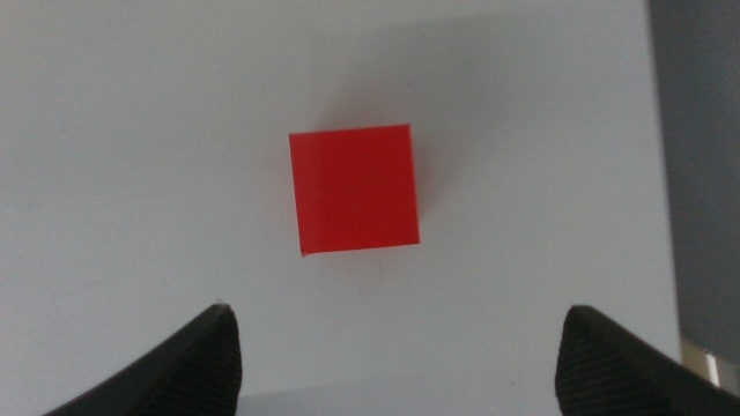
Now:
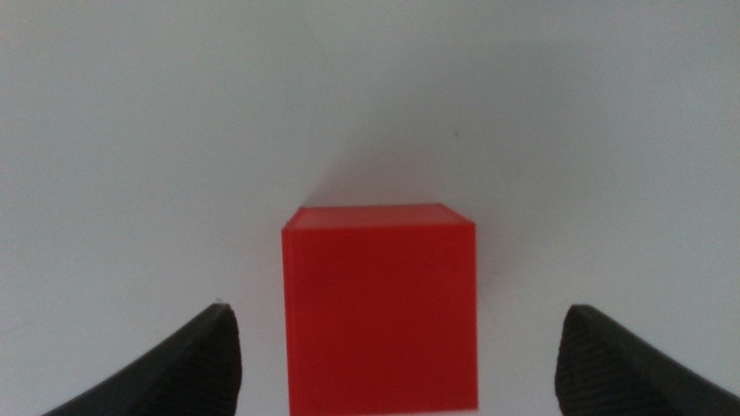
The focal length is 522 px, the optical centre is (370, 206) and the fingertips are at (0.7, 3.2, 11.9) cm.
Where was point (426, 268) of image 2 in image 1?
[380, 156]
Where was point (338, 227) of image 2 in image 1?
[324, 131]
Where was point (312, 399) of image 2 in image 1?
[315, 239]
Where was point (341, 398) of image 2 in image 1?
[333, 240]
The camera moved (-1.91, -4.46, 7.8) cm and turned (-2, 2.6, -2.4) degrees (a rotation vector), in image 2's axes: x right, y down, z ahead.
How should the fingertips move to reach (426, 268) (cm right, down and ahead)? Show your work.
Same point in image 1: (380, 156)
Lens distortion: small
Without the rotation = (380, 156) rotated by (2, -2.6, 2.4) degrees = (359, 138)
Shift in y = 138 - 268 = -130 px
Pixels from centre = 138 - 206 = -68 px
Depth = (focal length * move down - pixels from centre * move ahead) / shift = (522 * (-4.46) - (-68) * 7.8) / (-130) = (-2328.12 - (-530.4)) / (-130) = -1797.72 / (-130) = 13.8 cm
Right of the camera = (x - centre x) * depth / focal length = (426 - 370) * 13.8 / 522 = 1.5 cm
Down from the camera = (y - centre y) * depth / focal length = (268 - 206) * 13.8 / 522 = 1.6 cm
Offset = (right, down, depth) - fingertips = (1.5, 1.6, 13.8) - (0.7, 3.2, 11.9) = (0.8, -1.6, 1.9) cm
Between the fingers? no
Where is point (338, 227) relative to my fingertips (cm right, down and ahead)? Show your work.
Same point in image 1: (324, 131)
Lens distortion: small
Without the rotation = (324, 131) rotated by (2, -2.6, 2.4) degrees = (303, 110)
Shift in y = 110 - 227 = -117 px
Pixels from centre = 110 - 206 = -96 px
Depth = (focal length * move down - pixels from centre * move ahead) / shift = (522 * (-4.46) - (-96) * 7.8) / (-117) = (-2328.12 - (-748.8)) / (-117) = -1579.32 / (-117) = 13.5 cm
Right of the camera = (x - centre x) * depth / focal length = (338 - 370) * 13.5 / 522 = -0.8 cm
Down from the camera = (y - centre y) * depth / focal length = (227 - 206) * 13.5 / 522 = 0.5 cm
Offset = (right, down, depth) - fingertips = (-0.8, 0.5, 13.5) - (0.7, 3.2, 11.9) = (-1.5, -2.7, 1.6) cm
Between the fingers? no
